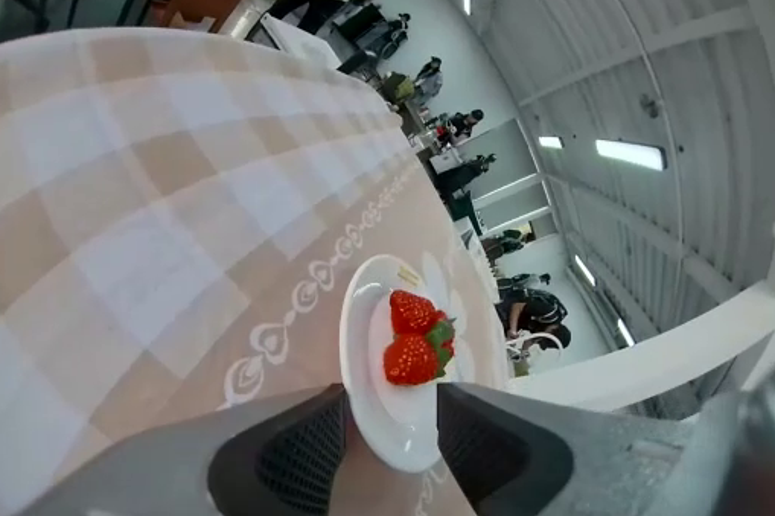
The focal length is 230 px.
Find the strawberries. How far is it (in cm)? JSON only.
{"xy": [413, 338], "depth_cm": 13.3}
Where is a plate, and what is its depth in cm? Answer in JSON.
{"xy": [372, 332], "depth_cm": 14.2}
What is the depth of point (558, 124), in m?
3.23
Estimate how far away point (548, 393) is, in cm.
103.8
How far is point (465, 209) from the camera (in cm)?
517.7
